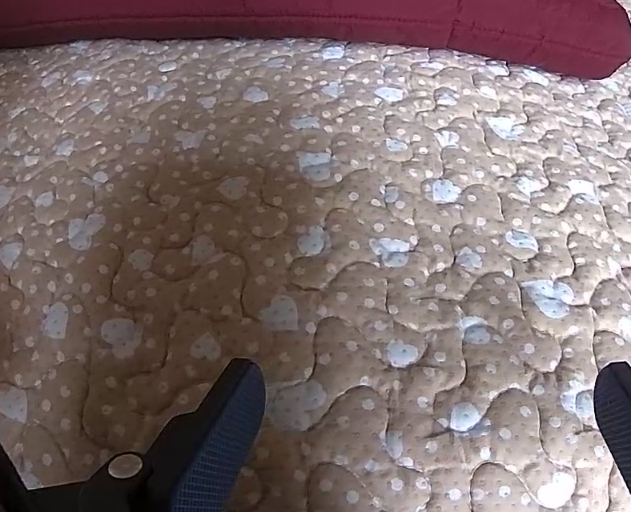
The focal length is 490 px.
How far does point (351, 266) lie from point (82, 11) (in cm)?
22.0

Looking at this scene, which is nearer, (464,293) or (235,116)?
(464,293)

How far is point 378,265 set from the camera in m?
0.169

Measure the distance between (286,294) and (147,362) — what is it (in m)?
0.051

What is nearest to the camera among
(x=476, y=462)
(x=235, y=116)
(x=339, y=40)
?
(x=476, y=462)

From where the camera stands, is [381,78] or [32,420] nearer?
[32,420]

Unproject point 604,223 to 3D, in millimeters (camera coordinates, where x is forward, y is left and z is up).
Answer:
(178, -118, 13)

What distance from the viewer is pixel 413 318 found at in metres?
0.156

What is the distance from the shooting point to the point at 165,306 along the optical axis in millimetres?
159

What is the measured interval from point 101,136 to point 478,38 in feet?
0.642

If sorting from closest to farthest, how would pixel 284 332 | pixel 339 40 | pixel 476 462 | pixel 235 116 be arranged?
pixel 476 462 → pixel 284 332 → pixel 235 116 → pixel 339 40

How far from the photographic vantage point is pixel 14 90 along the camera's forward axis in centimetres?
23.6

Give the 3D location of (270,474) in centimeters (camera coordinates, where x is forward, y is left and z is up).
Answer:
(13.1, 1.5, -6.2)

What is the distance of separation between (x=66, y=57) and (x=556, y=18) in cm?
28.0

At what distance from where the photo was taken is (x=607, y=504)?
0.122m

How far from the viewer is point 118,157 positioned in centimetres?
20.1

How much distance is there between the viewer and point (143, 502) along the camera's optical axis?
0.071 metres

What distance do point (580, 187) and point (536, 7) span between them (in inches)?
4.06

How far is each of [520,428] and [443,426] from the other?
0.96 inches

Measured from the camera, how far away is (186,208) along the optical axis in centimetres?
18.3

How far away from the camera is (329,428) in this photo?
138 mm

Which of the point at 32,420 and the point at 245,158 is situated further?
the point at 245,158

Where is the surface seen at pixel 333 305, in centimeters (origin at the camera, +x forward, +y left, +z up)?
(15.9, -0.6, -1.6)
